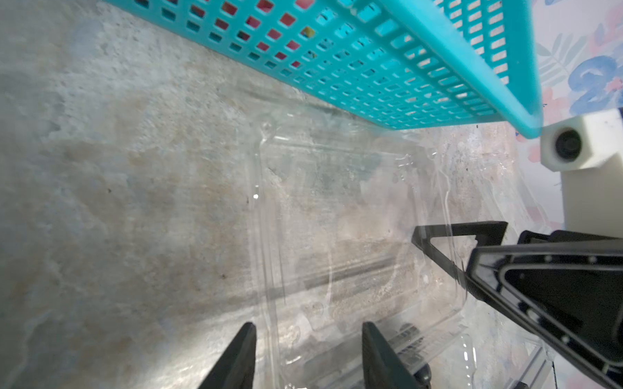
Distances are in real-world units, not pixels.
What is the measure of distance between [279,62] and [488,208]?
0.389 metres

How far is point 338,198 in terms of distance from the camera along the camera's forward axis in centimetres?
18.7

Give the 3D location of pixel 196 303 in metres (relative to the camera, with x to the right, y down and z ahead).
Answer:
(-0.060, 0.054, 0.121)

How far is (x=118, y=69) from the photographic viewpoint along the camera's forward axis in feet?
0.372

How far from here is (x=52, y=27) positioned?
10.1 cm

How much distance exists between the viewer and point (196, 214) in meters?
0.126

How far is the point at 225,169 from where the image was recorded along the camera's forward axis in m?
0.137

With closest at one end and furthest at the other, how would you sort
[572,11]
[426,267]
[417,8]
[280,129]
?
1. [417,8]
2. [280,129]
3. [426,267]
4. [572,11]

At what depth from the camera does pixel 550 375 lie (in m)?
0.474

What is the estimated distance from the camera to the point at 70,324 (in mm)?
94

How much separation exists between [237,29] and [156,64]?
47mm

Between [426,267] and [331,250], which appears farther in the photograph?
[426,267]

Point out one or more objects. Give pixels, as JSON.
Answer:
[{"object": "empty clear container", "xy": [342, 210]}]

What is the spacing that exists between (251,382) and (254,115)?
13.2 cm

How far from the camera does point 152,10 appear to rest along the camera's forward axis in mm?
112

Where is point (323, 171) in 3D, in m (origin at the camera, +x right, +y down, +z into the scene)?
(0.010, -0.017, 0.181)

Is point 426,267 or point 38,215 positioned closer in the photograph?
point 38,215

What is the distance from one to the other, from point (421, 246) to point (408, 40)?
0.201 m
